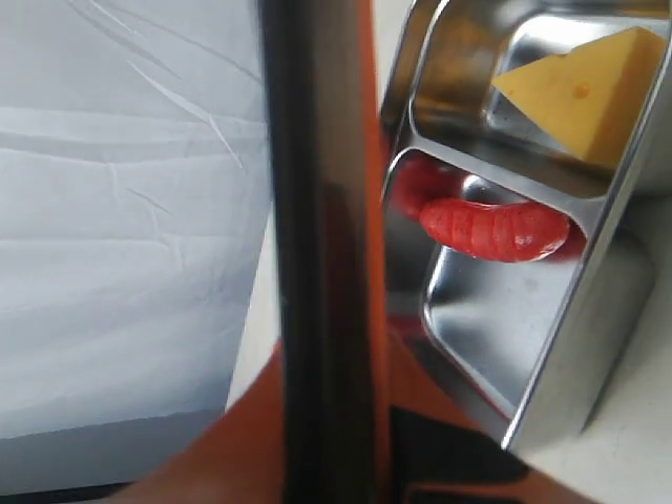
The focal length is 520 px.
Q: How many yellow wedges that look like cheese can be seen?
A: Just one
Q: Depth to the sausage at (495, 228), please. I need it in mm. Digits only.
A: 249
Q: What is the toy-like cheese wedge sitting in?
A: A compartment of the metal tray
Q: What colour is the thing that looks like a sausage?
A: It is red.
